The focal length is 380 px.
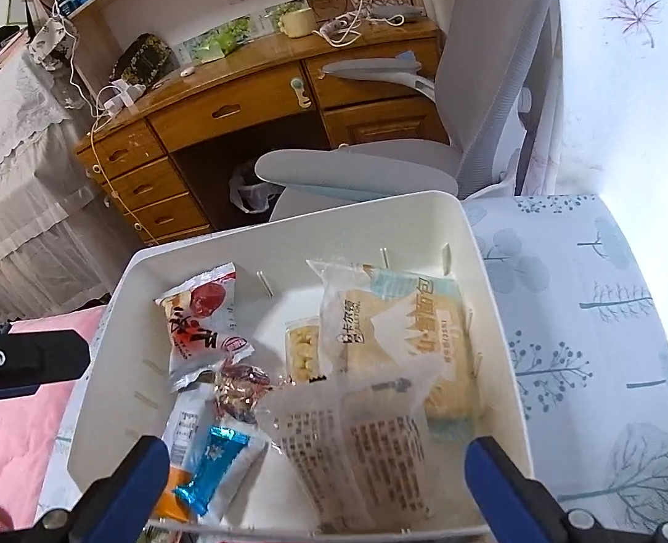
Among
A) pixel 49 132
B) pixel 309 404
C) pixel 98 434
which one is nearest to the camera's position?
pixel 309 404

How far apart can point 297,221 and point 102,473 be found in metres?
0.272

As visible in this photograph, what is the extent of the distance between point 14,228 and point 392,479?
172.0 centimetres

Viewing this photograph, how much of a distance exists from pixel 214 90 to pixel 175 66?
2.078 feet

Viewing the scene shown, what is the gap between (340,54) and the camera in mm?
832

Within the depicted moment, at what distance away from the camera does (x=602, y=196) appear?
0.363 meters

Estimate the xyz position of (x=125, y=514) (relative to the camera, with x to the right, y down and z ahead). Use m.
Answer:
(-0.052, 0.058, 0.068)

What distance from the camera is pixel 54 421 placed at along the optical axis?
0.512 m

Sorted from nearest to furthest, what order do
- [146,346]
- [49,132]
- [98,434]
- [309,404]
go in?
1. [309,404]
2. [98,434]
3. [146,346]
4. [49,132]

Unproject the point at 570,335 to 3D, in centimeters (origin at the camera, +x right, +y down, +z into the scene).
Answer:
(20.4, 4.7, 27.5)

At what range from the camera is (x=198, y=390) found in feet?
1.032

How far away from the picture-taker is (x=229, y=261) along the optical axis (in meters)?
0.351

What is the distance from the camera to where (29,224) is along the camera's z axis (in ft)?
3.792

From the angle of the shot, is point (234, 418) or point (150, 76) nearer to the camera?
point (234, 418)

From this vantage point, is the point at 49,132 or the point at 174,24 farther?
the point at 174,24

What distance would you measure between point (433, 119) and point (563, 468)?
93.4cm

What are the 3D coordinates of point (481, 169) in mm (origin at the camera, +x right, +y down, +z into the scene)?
(201, -145, 480)

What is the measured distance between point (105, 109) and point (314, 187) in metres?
1.211

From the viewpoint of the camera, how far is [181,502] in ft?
0.795

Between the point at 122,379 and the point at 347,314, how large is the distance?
0.215 m

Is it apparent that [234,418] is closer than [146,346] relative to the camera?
Yes

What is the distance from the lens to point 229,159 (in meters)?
1.468

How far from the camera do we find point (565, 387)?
248mm
